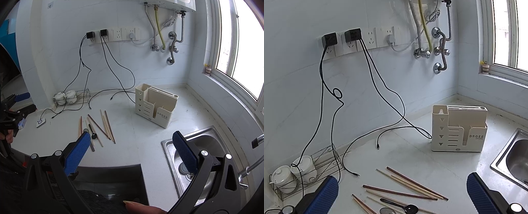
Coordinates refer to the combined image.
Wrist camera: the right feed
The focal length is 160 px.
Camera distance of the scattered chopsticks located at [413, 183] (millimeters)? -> 467 millimetres.
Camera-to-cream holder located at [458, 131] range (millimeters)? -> 534 millimetres.
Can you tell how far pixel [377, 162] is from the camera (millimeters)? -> 582 millimetres.
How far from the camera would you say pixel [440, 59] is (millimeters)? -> 857 millimetres.
